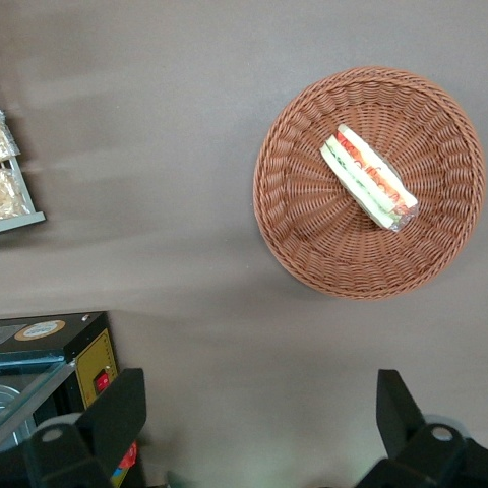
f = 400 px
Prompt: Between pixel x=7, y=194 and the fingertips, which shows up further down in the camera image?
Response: The fingertips

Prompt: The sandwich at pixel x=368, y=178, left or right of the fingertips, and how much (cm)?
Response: 10.1 cm right

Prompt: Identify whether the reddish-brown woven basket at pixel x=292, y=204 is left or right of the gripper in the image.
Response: Right

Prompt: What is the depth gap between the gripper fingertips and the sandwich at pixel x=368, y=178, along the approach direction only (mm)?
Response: 311 mm

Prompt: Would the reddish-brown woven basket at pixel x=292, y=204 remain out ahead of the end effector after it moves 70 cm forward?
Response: No

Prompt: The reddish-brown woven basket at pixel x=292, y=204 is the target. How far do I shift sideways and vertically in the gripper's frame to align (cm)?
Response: 1.3 cm right, 4.9 cm up

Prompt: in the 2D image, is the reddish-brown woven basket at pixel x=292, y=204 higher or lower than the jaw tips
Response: Higher

